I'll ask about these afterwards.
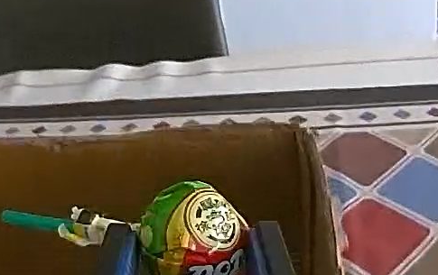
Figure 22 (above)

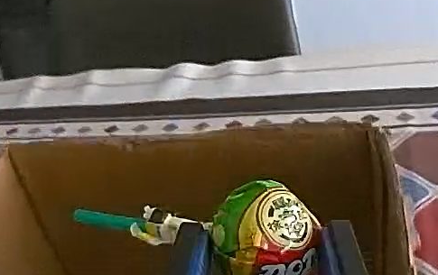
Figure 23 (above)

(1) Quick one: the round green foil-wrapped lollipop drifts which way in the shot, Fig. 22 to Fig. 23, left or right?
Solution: Right
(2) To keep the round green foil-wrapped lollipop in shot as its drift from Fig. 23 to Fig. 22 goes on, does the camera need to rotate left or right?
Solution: Left
